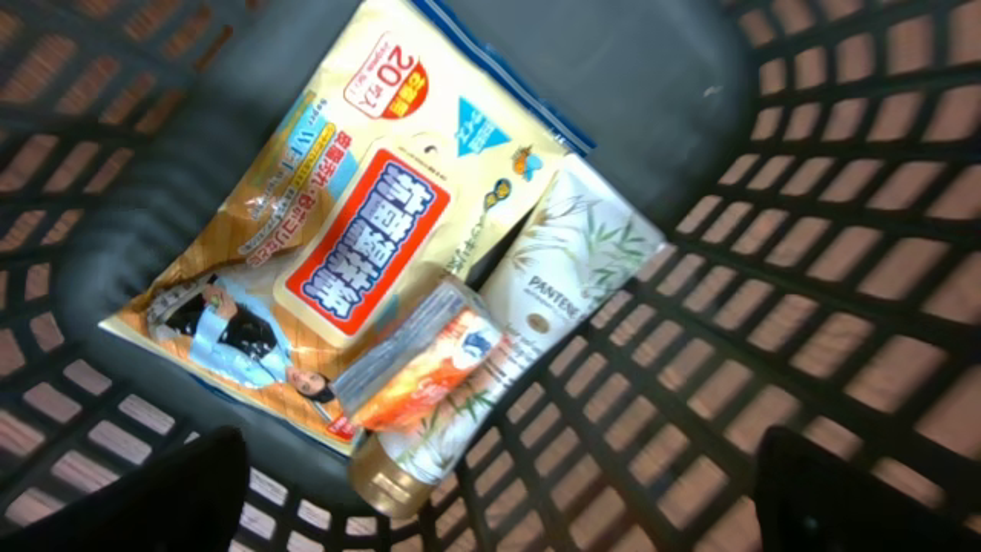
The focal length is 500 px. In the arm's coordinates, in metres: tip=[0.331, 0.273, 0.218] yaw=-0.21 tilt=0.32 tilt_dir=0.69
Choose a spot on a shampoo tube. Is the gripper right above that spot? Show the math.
Shampoo tube: pixel (587, 243)
Where the gripper would land: (430, 291)
Gap right in the picture ≈ 0.086 m
Gap up in the picture ≈ 0.016 m
Picture right, in the arm's axes = (cos(yaw), sin(yaw)) = (cos(-0.21), sin(-0.21)) = (0.978, -0.208)
Picture up, in the arm's axes = (-sin(yaw), cos(yaw)) = (0.208, 0.978)
Move = gap right × picture right + gap up × picture up = 0.086 × (0.978, -0.208) + 0.016 × (0.208, 0.978) = (0.087, -0.002) m
New position = tip + move = (0.331, 0.273) + (0.087, -0.002) = (0.418, 0.271) m
Length of the move = √(0.087² + (-0.002)²) = 0.087 m
Lined up (within 0.02 m)? 0.087 ≥ 0.02, so no
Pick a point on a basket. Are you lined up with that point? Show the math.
Basket: pixel (777, 114)
Where the gripper would land: (430, 291)
Gap right in the picture ≈ 0.192 m
Gap up in the picture ≈ 0.085 m
Picture right, in the arm's axes = (cos(yaw), sin(yaw)) = (cos(-0.21), sin(-0.21)) = (0.978, -0.208)
Picture up, in the arm's axes = (-sin(yaw), cos(yaw)) = (0.208, 0.978)
Move = gap right × picture right + gap up × picture up = 0.192 × (0.978, -0.208) + 0.085 × (0.208, 0.978) = (0.205, 0.043) m
New position = tip + move = (0.331, 0.273) + (0.205, 0.043) = (0.536, 0.316) m
Length of the move = √(0.205² + 0.043²) = 0.209 m
Lined up (within 0.02 m)? 0.209 ≥ 0.02, so no
